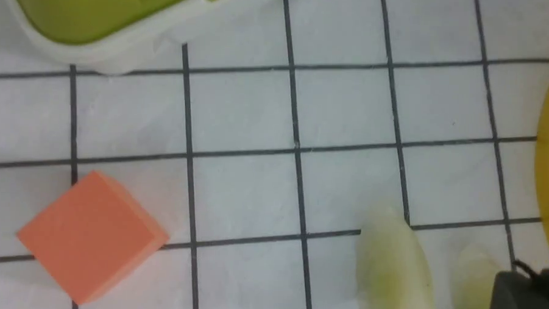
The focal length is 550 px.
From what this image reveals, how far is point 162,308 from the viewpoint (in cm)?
23.1

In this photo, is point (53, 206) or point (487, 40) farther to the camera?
point (487, 40)

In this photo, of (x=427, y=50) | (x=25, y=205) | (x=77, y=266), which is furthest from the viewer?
(x=427, y=50)

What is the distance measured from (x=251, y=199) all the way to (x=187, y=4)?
0.286 feet

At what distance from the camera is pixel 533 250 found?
0.804ft

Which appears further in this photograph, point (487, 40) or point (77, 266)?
point (487, 40)

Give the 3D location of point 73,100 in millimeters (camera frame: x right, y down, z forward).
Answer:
(-87, -23, 248)

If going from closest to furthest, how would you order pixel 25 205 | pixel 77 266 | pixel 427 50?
pixel 77 266
pixel 25 205
pixel 427 50

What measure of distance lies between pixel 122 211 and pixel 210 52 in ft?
0.291

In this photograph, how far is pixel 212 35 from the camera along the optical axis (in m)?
0.257

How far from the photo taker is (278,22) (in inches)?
10.26

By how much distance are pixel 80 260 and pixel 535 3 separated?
0.240 metres

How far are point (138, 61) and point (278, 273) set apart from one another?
0.362ft

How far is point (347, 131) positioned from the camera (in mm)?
251

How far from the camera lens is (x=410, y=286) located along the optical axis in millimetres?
238

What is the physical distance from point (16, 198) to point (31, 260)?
0.027 meters

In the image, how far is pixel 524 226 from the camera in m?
0.247

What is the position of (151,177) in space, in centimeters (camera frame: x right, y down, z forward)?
(-5.3, 1.0, 24.2)

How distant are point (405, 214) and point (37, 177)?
15.9 centimetres

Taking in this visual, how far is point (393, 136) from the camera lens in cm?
25.2

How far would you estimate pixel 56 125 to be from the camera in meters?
0.245

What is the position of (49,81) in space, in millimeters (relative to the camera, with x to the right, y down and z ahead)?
(-97, -31, 249)

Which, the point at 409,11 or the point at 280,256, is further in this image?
the point at 409,11
